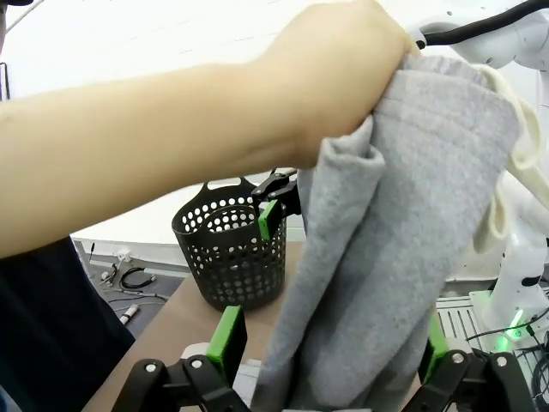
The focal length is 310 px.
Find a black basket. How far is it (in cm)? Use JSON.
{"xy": [237, 266], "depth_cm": 56.1}
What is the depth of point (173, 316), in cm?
60.4
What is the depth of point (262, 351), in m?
0.508
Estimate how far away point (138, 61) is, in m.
1.665
